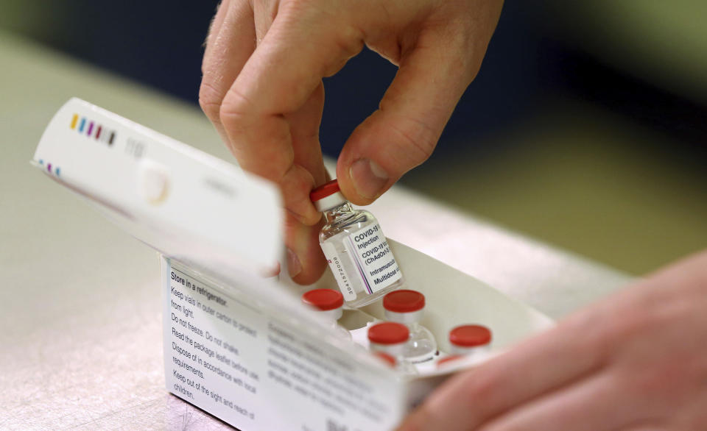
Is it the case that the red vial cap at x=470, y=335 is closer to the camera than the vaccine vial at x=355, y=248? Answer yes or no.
Yes.
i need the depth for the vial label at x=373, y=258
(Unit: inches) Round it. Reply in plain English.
Seen from the camera, the vial label at x=373, y=258 lies at a depth of 16 in.
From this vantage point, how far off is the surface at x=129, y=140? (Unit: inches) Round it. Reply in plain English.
The distance from the camera to the surface at x=129, y=140 is 14 in.
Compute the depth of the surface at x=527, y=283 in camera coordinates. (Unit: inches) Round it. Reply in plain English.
The range from the camera to the surface at x=527, y=283 is 21 in.
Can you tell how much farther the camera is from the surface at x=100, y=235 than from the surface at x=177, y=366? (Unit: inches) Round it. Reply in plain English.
The depth of the surface at x=100, y=235 exceeds that of the surface at x=177, y=366 by 7 in.
